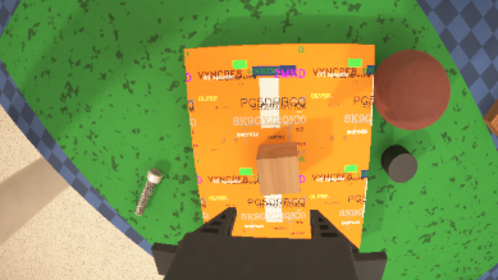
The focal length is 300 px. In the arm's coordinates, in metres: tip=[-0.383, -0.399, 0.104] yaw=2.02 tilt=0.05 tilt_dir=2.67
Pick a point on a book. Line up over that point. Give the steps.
Book: pixel (282, 110)
Where the gripper would land: (274, 180)
Offset right in the image ≈ 0.006 m
Offset up in the image ≈ 0.046 m
Image right, in the arm's axes = (cos(yaw), sin(yaw)) = (cos(2.02), sin(2.02)) = (-0.434, 0.901)
Image up, in the arm's axes = (-sin(yaw), cos(yaw)) = (-0.901, -0.434)
Move = offset right · image right + offset up · image up = 0.006 · (-0.434, 0.901) + 0.046 · (-0.901, -0.434) = (-0.044, -0.015) m
Target = tip + move = (-0.383, -0.399) + (-0.044, -0.015) = (-0.427, -0.414) m
Length of the move = √((-0.044)² + (-0.015)²) = 0.046 m
Already lined up (within 0.02 m)? 0.046 ≥ 0.02, so no
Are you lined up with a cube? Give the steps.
Cube: pixel (278, 169)
Where the gripper would land: (274, 180)
Offset right in the image ≈ 0.003 m
Offset up in the image ≈ 0.009 m
Image right, in the arm's axes = (cos(yaw), sin(yaw)) = (cos(2.02), sin(2.02)) = (-0.434, 0.901)
Image up, in the arm's axes = (-sin(yaw), cos(yaw)) = (-0.901, -0.434)
Move = offset right · image right + offset up · image up = 0.003 · (-0.434, 0.901) + 0.009 · (-0.901, -0.434) = (-0.009, -0.001) m
Target = tip + move = (-0.383, -0.399) + (-0.009, -0.001) = (-0.392, -0.400) m
Length of the move = √((-0.009)² + (-0.001)²) = 0.009 m
Lined up (within 0.02 m)? 0.009 < 0.02, so yes
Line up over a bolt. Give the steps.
Bolt: pixel (149, 189)
Where the gripper would land: (274, 180)
Offset right in the image ≈ -0.127 m
Offset up in the image ≈ -0.042 m
Image right, in the arm's axes = (cos(yaw), sin(yaw)) = (cos(2.02), sin(2.02)) = (-0.434, 0.901)
Image up, in the arm's axes = (-sin(yaw), cos(yaw)) = (-0.901, -0.434)
Move = offset right · image right + offset up · image up = -0.127 · (-0.434, 0.901) + (-0.042) · (-0.901, -0.434) = (0.093, -0.096) m
Target = tip + move = (-0.383, -0.399) + (0.093, -0.096) = (-0.290, -0.495) m
Length of the move = √(0.093² + (-0.096)²) = 0.134 m
Already lined up (within 0.02 m)? 0.134 ≥ 0.02, so no
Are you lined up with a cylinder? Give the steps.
Cylinder: pixel (398, 164)
Where the gripper would land: (274, 180)
Offset right in the image ≈ 0.113 m
Offset up in the image ≈ -0.006 m, after correcting for the viewing angle (in raw pixels, the point is above the landing spot)
Image right, in the arm's axes = (cos(yaw), sin(yaw)) = (cos(2.02), sin(2.02)) = (-0.434, 0.901)
Image up, in the arm's axes = (-sin(yaw), cos(yaw)) = (-0.901, -0.434)
Move = offset right · image right + offset up · image up = 0.113 · (-0.434, 0.901) + (-0.006) · (-0.901, -0.434) = (-0.044, 0.104) m
Target = tip + move = (-0.383, -0.399) + (-0.044, 0.104) = (-0.427, -0.295) m
Length of the move = √((-0.044)² + 0.104²) = 0.113 m
Lined up (within 0.02 m)? 0.113 ≥ 0.02, so no
